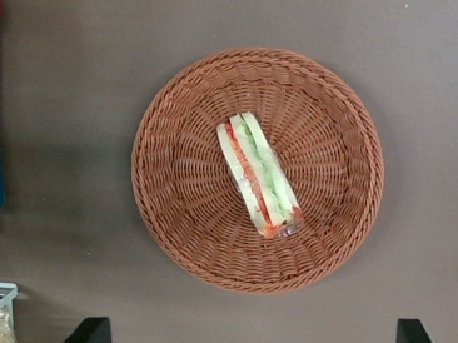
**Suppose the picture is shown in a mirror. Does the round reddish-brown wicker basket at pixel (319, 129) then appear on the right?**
no

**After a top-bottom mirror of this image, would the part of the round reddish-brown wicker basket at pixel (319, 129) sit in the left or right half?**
right

